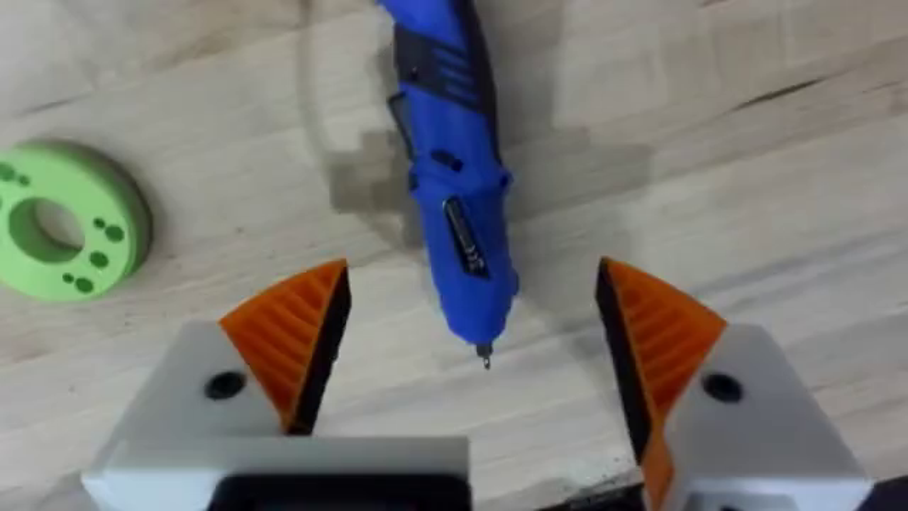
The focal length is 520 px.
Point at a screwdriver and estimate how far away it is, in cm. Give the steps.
Pixel: (454, 186)
Edge pixels: (408, 188), (506, 172)
Apparent size = √((506 − 408)² + (188 − 172)²) = 99 px
Real size ≈ 5.3 cm
Depth = focal length × real size ÷ apparent size = 520 × 5.3 ÷ 99 = 27.8 cm
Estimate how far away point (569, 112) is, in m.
0.299
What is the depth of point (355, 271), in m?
0.327
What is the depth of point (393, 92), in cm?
28.7
